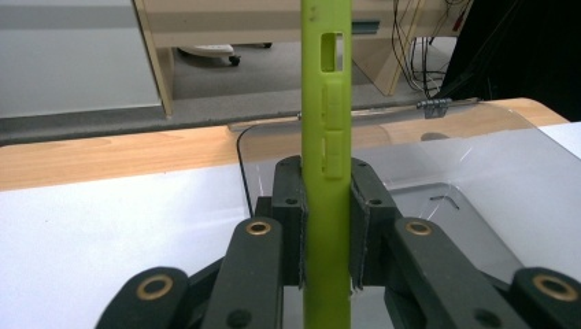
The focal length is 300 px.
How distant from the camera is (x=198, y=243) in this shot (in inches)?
9.76

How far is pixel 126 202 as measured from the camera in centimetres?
27.3

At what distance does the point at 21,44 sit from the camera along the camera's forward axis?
1.05 m

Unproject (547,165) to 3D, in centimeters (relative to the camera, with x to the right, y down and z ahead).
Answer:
(19.3, 0.1, 22.3)

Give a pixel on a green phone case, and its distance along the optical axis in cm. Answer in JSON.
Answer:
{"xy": [326, 137], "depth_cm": 8.9}

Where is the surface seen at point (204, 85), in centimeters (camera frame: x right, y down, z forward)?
(-47.5, -43.1, 162.8)

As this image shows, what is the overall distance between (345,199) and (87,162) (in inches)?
13.59

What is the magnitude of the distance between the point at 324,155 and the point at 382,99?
1.73 m

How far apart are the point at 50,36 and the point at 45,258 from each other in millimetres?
1186

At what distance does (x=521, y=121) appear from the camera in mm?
237

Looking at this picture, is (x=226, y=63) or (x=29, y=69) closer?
(x=29, y=69)

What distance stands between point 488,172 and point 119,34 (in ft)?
4.17

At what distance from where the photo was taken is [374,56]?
5.657 ft

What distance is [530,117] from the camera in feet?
1.51

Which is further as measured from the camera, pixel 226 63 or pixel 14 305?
pixel 226 63

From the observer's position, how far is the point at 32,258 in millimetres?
229

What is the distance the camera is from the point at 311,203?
0.09 m

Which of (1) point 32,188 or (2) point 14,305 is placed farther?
(1) point 32,188
